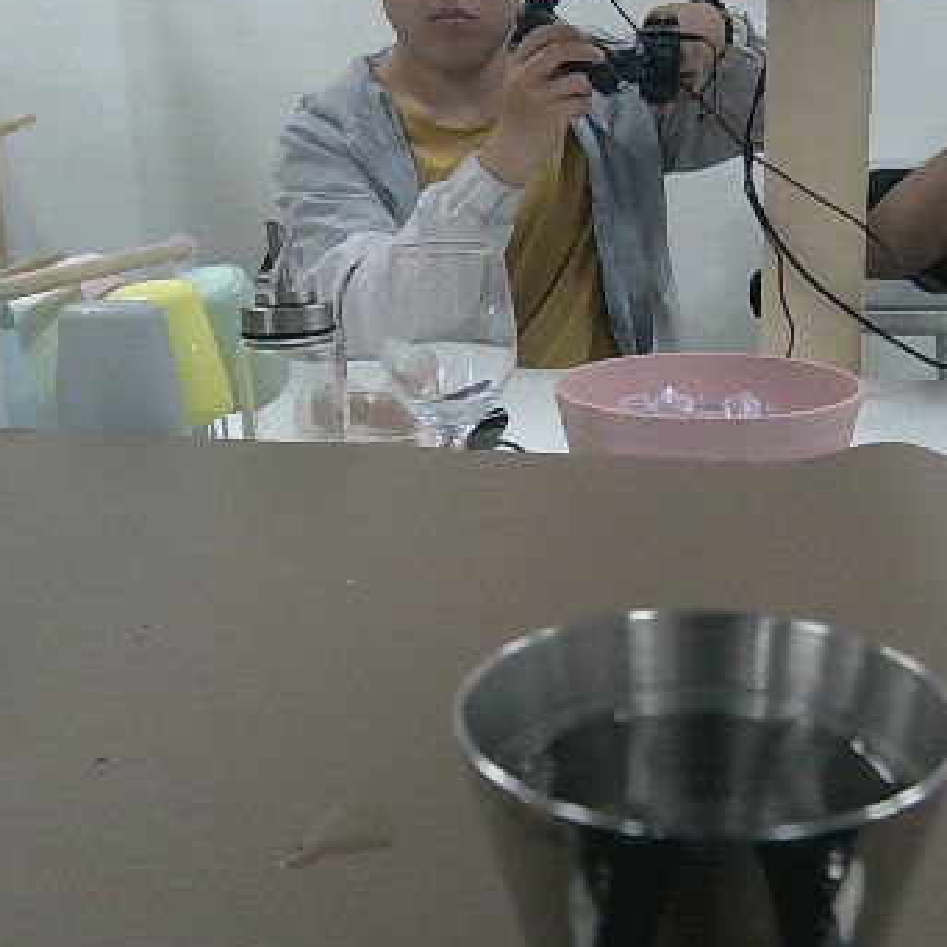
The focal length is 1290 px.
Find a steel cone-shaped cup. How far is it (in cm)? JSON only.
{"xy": [709, 787], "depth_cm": 13.8}
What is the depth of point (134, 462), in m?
0.63
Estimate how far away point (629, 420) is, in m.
0.74
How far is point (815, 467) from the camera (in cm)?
60.0
